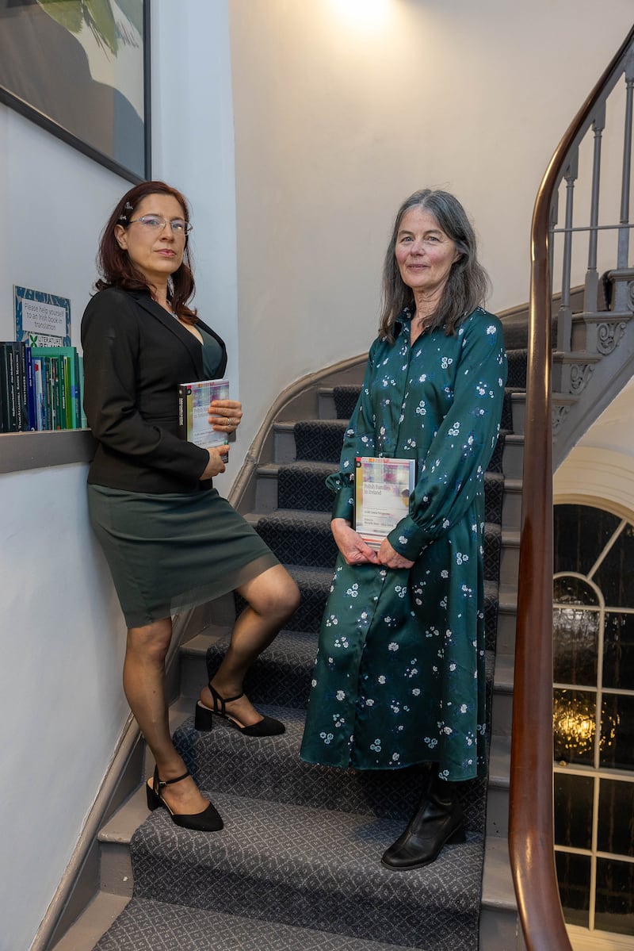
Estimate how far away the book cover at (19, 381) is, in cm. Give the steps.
Endpoints: (19, 342), (22, 431)
Actual size ≈ 19.4 cm
Size in the image = √((22 - 19)² + (431 - 342)²) = 89 px
Focal length ≈ 750 px
Depth = focal length × actual size / size in the image = 750 × 19.4 / 89 = 163.5 cm
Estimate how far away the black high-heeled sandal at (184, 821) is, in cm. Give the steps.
Endpoints: (146, 783), (223, 826)
Actual size ≈ 22.4 cm
Size in the image = √((223 - 146)² + (826 - 783)²) = 88 px
Depth = focal length × actual size / size in the image = 750 × 22.4 / 88 = 190.9 cm
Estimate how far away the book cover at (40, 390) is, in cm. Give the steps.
Endpoints: (37, 358), (41, 431)
Actual size ≈ 16.7 cm
Size in the image = √((41 - 37)² + (431 - 358)²) = 73 px
Depth = focal length × actual size / size in the image = 750 × 16.7 / 73 = 171.6 cm
